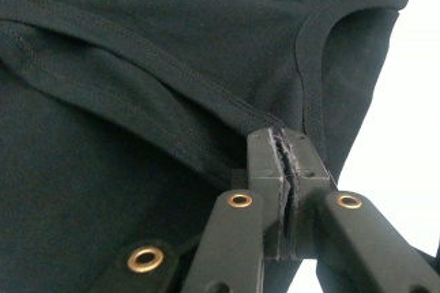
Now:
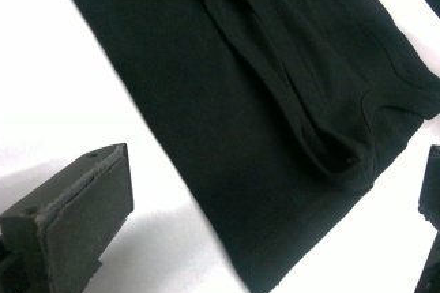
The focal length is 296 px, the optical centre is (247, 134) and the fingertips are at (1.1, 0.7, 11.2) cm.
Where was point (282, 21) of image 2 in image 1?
[142, 30]
